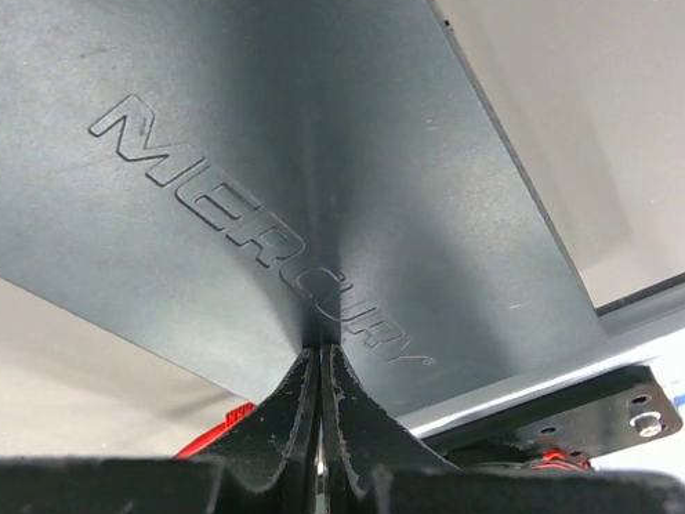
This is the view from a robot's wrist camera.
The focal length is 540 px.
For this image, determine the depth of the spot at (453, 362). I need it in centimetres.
16

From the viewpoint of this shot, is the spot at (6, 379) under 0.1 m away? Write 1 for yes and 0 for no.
0

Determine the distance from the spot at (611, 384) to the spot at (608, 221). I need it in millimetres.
102

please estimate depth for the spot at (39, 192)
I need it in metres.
0.10

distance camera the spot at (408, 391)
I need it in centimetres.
17

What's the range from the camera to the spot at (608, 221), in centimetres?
15

